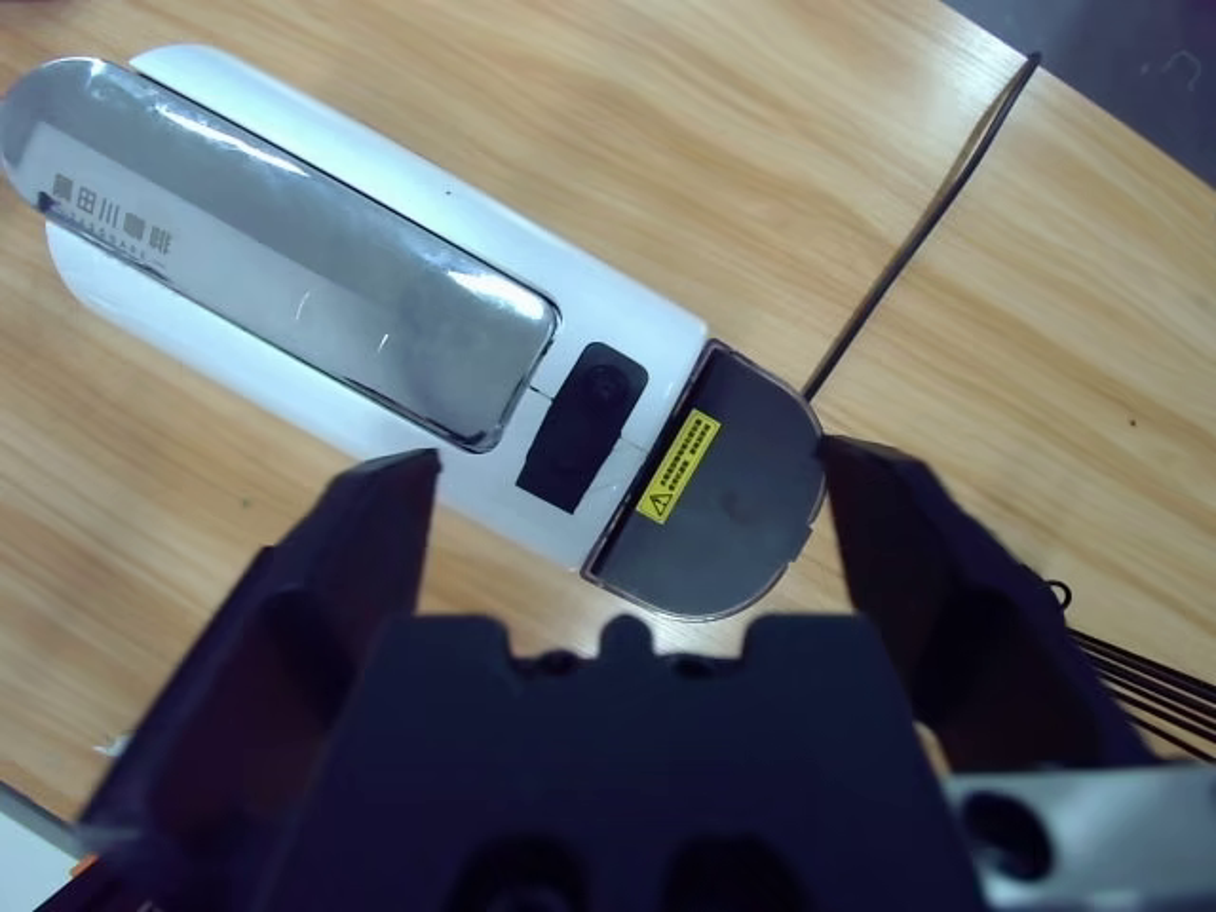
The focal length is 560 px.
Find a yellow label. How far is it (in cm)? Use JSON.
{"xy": [698, 432], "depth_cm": 21.6}
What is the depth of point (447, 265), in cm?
16.1
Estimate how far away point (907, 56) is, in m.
0.372
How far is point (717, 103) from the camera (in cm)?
37.2
